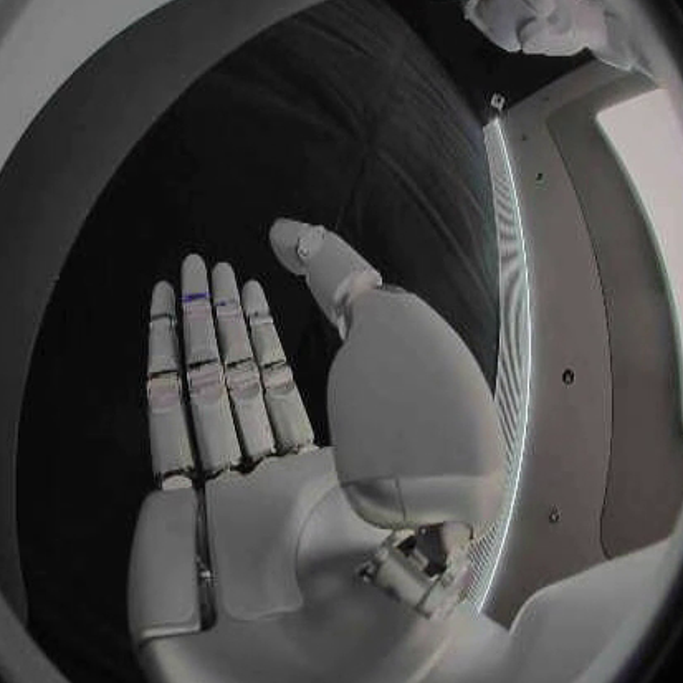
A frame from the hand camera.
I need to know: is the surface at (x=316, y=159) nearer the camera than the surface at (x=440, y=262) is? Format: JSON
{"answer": true}

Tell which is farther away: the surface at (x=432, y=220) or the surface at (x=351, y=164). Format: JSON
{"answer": "surface at (x=432, y=220)"}

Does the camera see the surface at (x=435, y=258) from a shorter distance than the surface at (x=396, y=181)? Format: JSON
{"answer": false}

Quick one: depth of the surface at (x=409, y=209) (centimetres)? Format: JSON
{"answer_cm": 92.9}

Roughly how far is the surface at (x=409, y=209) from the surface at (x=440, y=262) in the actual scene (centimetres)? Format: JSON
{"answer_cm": 28.3}

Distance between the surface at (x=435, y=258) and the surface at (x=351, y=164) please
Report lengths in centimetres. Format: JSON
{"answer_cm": 55.4}

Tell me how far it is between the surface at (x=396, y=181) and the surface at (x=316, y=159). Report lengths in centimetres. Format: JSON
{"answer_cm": 42.0}

